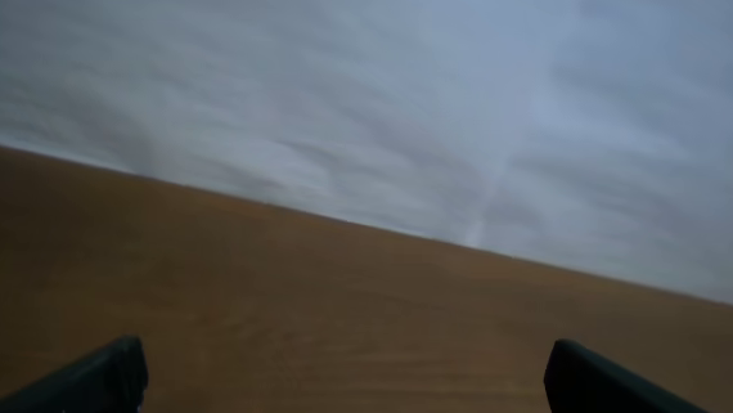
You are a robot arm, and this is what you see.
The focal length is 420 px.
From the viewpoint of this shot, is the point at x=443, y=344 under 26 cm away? No
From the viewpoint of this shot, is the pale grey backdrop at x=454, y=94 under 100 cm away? Yes
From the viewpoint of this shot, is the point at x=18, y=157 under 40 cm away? No
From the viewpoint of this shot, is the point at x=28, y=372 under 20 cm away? No
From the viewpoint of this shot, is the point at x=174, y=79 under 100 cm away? Yes
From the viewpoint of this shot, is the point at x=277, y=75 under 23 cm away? No
